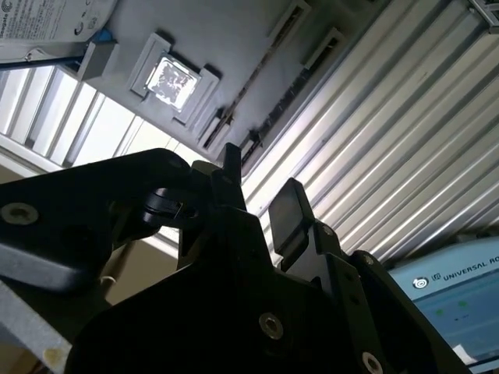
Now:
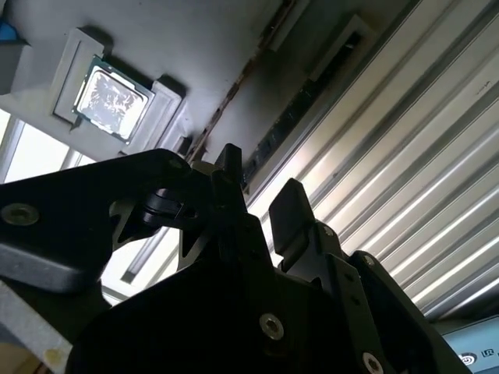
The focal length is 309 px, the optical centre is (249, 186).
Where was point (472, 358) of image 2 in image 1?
[425, 281]
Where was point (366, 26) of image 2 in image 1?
[340, 33]
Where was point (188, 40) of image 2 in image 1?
[225, 41]
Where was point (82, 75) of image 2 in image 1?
[153, 63]
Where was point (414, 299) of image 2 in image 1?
[385, 240]
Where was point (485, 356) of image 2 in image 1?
[434, 280]
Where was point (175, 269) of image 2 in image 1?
hidden
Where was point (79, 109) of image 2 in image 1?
[149, 87]
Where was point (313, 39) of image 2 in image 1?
[308, 41]
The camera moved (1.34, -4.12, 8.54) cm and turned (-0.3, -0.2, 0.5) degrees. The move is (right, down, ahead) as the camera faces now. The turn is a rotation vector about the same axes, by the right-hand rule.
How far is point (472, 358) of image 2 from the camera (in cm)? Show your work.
Same point in image 1: (425, 281)
Lens distortion: small
Without the rotation = (425, 281) rotated by (0.3, 0.2, -0.5) degrees = (427, 278)
Shift in y = 278 - 358 = -80 px
Pixels from centre = 278 - 186 = 92 px
Depth = (focal length * move down - pixels from centre * move ahead) / shift = (309 * (-4.12) - 92 * 8.54) / (-80) = (-1273.08 - 785.68) / (-80) = -2058.76 / (-80) = 25.7 cm
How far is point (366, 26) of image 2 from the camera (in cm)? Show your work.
Same point in image 1: (340, 33)
Lens distortion: small
Without the rotation = (340, 33) rotated by (0.3, 0.2, -0.5) degrees = (340, 30)
Shift in x = 340 - 366 = -26 px
Pixels from centre = 340 - 249 = 91 px
Depth = (focal length * move right - pixels from centre * move ahead) / shift = (309 * 1.34 - 91 * 8.54) / (-26) = (414.06 - 777.14) / (-26) = -363.08 / (-26) = 14.0 cm
